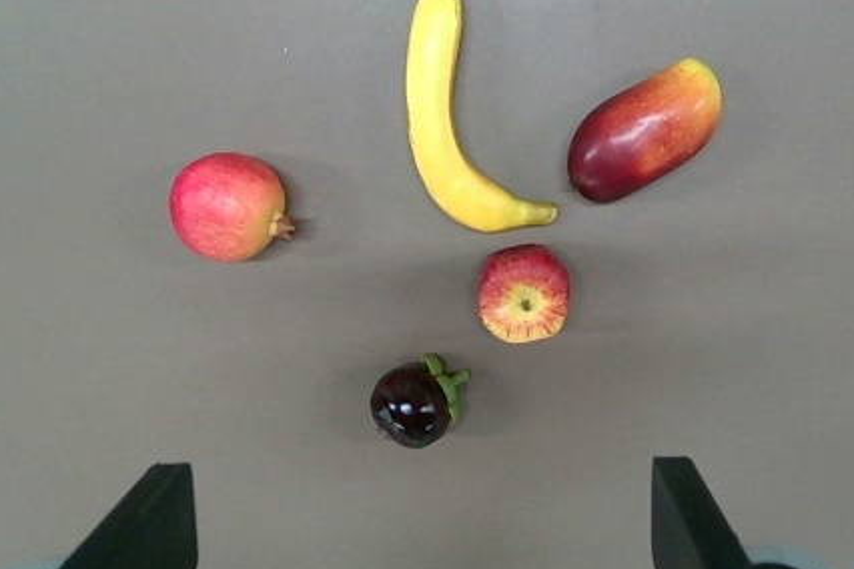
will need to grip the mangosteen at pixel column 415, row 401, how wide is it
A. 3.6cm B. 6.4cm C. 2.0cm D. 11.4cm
B
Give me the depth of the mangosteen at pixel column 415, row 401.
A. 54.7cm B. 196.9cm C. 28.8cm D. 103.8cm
A
